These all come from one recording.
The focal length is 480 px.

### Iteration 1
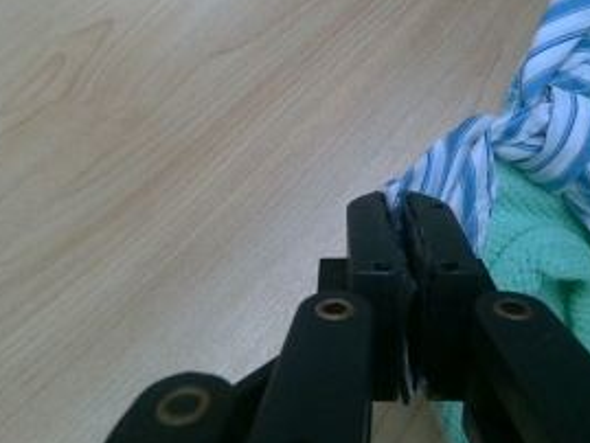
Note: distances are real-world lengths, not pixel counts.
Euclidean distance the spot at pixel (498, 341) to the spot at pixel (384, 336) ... 0.9in
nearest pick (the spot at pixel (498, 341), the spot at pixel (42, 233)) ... the spot at pixel (498, 341)
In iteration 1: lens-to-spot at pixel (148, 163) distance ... 7.5in

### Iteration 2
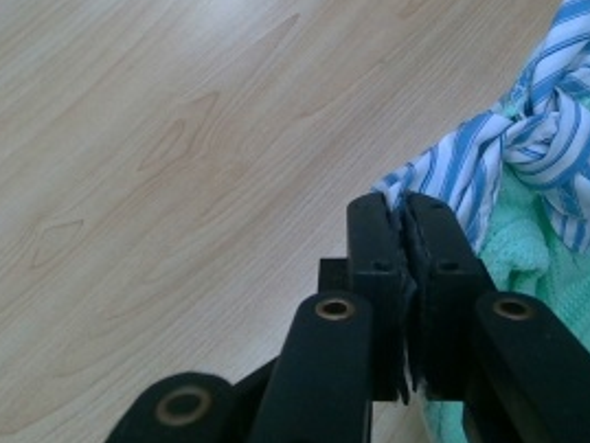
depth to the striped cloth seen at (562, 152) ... 4.3in
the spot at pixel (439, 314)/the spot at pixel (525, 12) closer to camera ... the spot at pixel (439, 314)

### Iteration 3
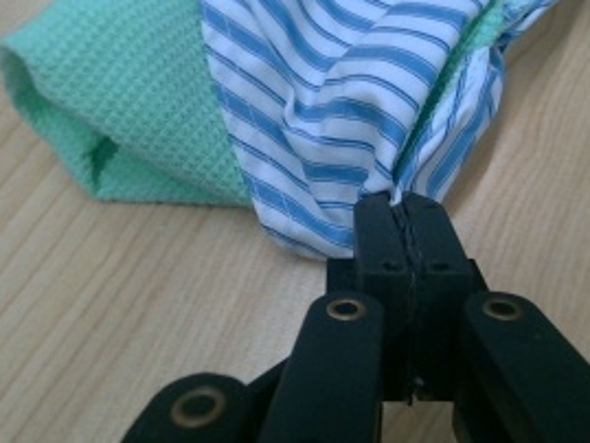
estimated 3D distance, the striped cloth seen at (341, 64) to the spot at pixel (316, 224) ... 1.6in
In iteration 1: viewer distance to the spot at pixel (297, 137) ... 7.5in
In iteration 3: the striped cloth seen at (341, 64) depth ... 4.6in
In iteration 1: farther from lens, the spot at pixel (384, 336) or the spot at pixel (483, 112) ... the spot at pixel (483, 112)
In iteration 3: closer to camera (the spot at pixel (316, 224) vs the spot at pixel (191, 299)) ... the spot at pixel (316, 224)
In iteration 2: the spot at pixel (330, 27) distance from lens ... 11.1in
